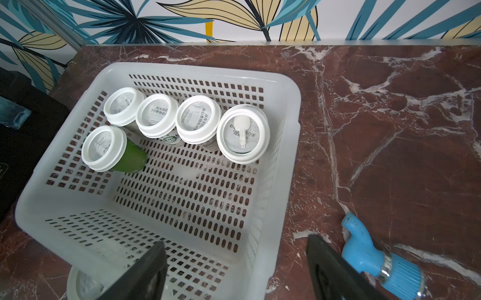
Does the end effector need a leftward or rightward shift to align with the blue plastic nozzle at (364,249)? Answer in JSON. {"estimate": "right"}
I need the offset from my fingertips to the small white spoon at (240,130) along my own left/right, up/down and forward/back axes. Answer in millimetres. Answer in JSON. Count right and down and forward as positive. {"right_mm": 4, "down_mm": -5, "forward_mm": 153}
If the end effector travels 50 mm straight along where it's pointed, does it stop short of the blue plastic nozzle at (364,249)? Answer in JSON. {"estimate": true}
